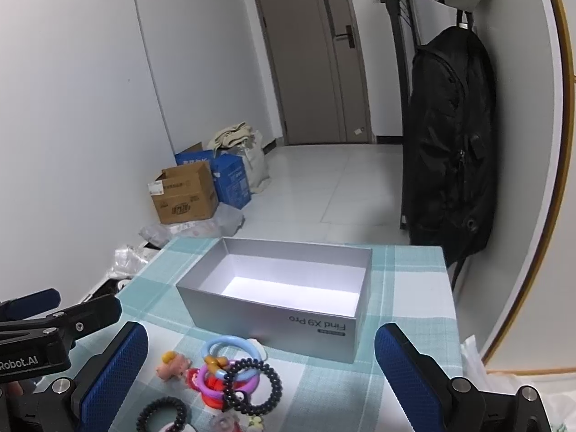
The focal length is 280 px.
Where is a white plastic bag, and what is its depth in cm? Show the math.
Position in the image: (226, 221)
Edges: (140, 234), (243, 216)
Size in pixels = sqrt((243 - 140)**2 + (234 - 216)**2) = 105 px
Actual size ~ 50.7 cm
Depth = focal length * actual size / size in pixels = 280 * 50.7 / 105 = 135.2 cm
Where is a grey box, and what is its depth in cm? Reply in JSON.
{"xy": [296, 297], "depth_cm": 31.9}
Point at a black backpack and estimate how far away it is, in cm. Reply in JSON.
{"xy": [450, 137], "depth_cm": 34.0}
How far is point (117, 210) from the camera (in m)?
1.119
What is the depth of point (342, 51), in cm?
190.3
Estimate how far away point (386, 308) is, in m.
0.275
